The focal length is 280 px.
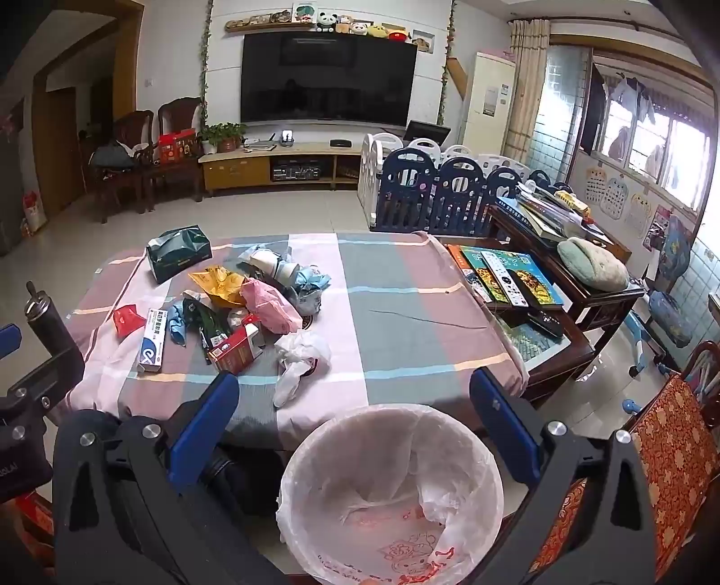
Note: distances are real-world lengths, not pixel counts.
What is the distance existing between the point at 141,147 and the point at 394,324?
2867 mm

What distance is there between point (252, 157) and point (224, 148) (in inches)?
12.99

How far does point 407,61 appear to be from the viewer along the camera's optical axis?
6.524 feet

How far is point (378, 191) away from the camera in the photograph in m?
1.67

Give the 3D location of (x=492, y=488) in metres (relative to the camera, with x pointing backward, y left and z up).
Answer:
(-0.260, -0.177, -0.255)

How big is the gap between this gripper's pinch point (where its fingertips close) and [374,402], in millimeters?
273

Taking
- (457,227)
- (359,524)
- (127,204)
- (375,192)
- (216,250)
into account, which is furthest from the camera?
(127,204)

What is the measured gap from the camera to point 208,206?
205.3cm

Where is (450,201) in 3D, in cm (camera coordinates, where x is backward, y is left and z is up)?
(-174.2, -64.2, 61.7)

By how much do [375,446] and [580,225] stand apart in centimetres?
80.9

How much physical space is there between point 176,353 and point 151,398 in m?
0.10

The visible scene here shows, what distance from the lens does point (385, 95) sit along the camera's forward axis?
2220mm

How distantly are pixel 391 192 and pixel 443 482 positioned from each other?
162.1cm

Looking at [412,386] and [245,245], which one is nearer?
[412,386]

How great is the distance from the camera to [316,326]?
48.3 centimetres

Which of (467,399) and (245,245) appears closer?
(467,399)

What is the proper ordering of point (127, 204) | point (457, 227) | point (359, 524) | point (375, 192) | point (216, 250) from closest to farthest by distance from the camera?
point (359, 524)
point (216, 250)
point (375, 192)
point (457, 227)
point (127, 204)

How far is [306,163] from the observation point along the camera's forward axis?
2.24m

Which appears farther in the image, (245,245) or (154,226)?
(154,226)

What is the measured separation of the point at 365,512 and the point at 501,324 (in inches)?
18.44

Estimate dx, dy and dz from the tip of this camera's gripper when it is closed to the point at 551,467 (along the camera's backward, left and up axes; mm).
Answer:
(81, -51, -10)

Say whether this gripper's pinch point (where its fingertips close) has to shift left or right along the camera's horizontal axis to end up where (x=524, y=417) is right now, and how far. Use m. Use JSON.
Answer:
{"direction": "right", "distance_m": 0.055}

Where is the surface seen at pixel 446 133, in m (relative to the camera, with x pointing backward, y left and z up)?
(-2.422, -0.929, 1.640)

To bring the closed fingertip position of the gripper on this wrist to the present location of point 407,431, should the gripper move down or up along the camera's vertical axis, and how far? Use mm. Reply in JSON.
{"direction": "down", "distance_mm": 163}

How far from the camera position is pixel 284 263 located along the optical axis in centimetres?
52.1

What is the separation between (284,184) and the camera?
2460 mm

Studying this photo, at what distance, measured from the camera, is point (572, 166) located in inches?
72.38
